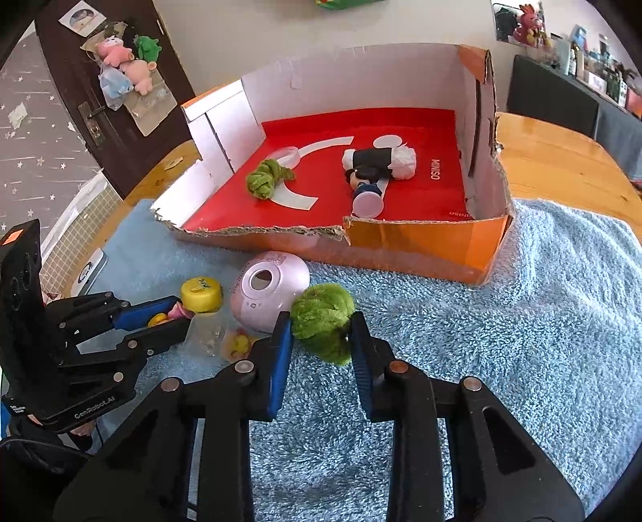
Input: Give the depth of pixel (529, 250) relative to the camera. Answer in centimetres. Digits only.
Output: 11.1
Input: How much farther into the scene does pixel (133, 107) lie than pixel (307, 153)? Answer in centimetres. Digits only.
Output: 52.0
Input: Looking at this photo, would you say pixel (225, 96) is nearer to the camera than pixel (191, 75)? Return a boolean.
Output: true
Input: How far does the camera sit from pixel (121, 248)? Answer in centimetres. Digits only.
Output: 24.8
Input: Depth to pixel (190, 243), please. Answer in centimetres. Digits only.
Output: 20.4
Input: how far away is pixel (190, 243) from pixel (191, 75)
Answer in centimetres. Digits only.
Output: 147.0
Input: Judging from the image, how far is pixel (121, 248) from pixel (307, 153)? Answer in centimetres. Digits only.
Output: 26.5
